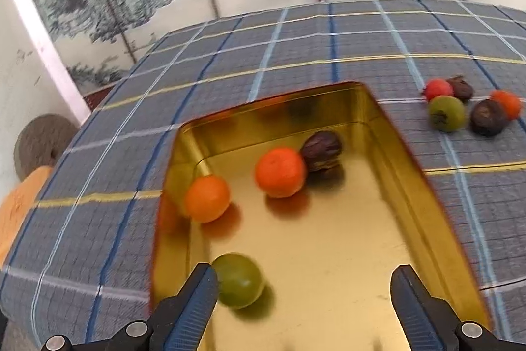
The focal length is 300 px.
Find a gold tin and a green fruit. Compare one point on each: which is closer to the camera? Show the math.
Gold tin: at (405, 170), depth ≈ 21.1 cm
Green fruit: at (238, 279), depth ≈ 17.2 cm
Compare the depths: 17.2 < 21.1
Answer: green fruit
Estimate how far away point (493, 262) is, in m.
0.177
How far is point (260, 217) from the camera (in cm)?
23.7
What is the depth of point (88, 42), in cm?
111.2
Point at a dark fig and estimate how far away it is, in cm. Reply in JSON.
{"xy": [322, 150], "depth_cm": 23.7}
